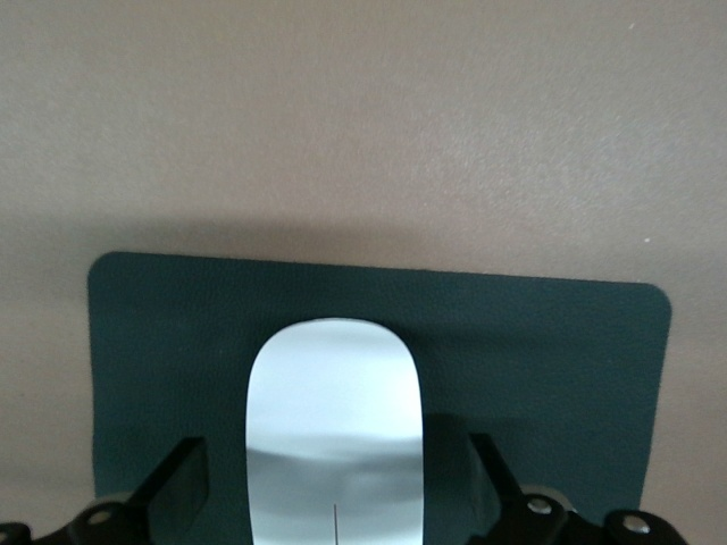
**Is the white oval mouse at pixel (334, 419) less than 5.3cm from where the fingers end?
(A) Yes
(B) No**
A

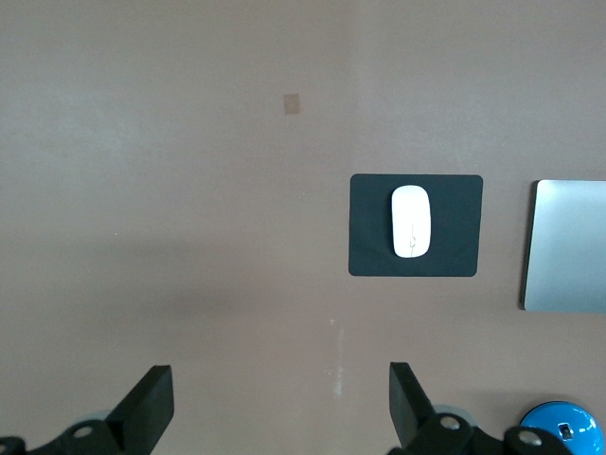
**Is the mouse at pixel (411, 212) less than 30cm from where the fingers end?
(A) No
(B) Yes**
A

